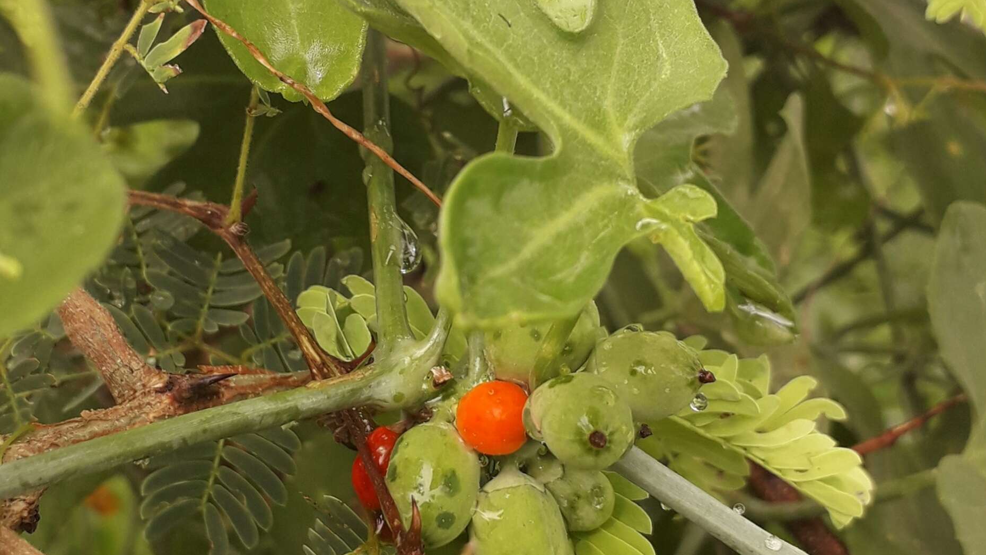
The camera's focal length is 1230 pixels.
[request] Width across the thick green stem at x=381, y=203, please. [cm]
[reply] 0.3 cm
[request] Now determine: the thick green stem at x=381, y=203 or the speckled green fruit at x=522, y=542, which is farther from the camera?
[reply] the thick green stem
